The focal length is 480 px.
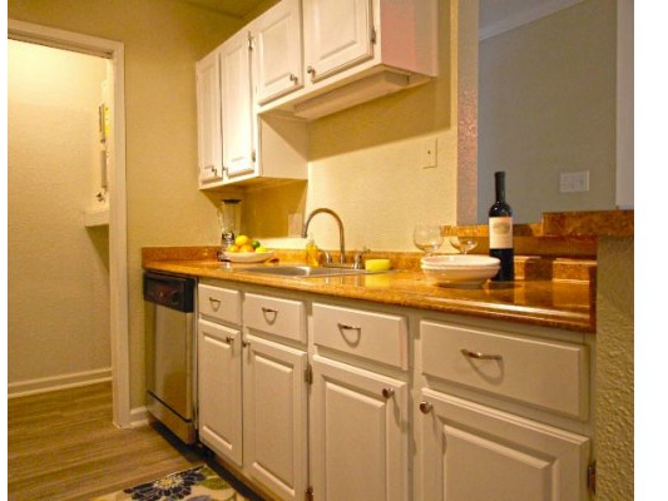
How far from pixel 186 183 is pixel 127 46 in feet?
2.79

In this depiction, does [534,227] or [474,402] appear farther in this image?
[534,227]

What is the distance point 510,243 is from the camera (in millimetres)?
1478

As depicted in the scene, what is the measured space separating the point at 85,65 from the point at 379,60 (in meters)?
2.85

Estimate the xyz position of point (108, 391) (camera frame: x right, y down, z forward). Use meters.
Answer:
(-1.60, 1.00, 3.36)

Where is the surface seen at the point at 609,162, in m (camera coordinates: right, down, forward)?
(1.58, -0.51, 2.80)

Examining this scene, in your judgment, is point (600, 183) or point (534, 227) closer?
point (534, 227)

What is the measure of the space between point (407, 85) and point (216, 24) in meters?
1.79

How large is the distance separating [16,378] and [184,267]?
1831 mm

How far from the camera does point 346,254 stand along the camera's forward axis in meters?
2.33

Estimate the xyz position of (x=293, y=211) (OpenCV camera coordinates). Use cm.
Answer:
(-24, -23, 279)

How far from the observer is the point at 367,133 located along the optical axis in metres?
2.24

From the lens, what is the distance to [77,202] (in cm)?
352

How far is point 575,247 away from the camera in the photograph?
154 centimetres

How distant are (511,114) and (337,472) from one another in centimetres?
276

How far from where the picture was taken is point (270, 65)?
7.59ft

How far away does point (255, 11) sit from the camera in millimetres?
3077

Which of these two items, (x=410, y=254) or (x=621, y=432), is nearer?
(x=621, y=432)

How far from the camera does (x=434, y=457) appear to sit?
113cm

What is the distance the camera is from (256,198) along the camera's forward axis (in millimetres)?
3178

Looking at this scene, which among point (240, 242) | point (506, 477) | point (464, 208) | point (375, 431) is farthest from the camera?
point (240, 242)

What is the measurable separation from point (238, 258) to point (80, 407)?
4.94ft

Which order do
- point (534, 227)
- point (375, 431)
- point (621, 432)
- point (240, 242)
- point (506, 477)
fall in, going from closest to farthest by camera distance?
point (621, 432) < point (506, 477) < point (375, 431) < point (534, 227) < point (240, 242)
